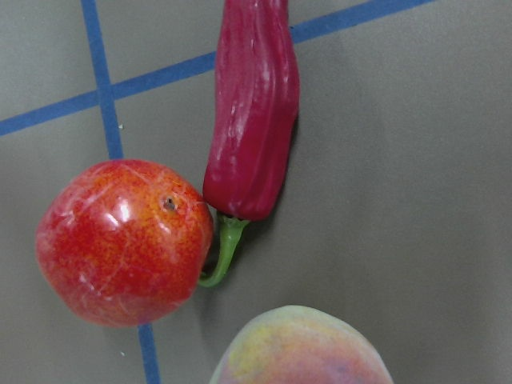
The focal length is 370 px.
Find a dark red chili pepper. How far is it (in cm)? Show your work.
Position in the image: (257, 72)
Endpoints: (215, 116), (293, 124)
Span in pixels = √((293 - 215)² + (124 - 116)²) = 78 px
Actual span ≈ 3.7 cm
Depth = focal length · actual span / span in pixels = 370 · 3.7 / 78 = 17.6 cm
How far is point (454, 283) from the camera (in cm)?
17.9
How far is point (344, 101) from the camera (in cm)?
19.2
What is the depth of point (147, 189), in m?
0.15
